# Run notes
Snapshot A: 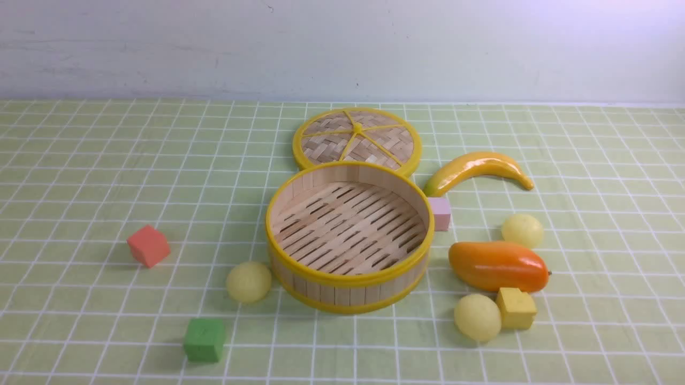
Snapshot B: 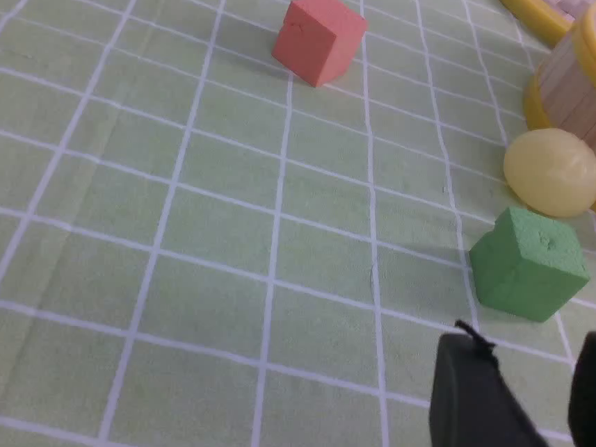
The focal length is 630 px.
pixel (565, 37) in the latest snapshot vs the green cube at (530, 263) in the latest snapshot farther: pixel (565, 37) in the latest snapshot
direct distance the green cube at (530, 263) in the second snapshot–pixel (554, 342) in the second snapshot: 4.7 cm
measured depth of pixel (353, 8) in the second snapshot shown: 44.6 cm
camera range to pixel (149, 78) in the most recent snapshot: 30.9 cm
